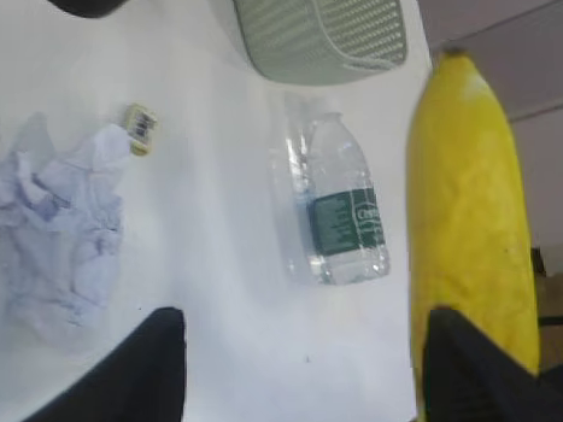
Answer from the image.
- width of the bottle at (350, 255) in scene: 2.5 in.
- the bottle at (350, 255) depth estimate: 20.1 in.
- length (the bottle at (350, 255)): 6.0 in.
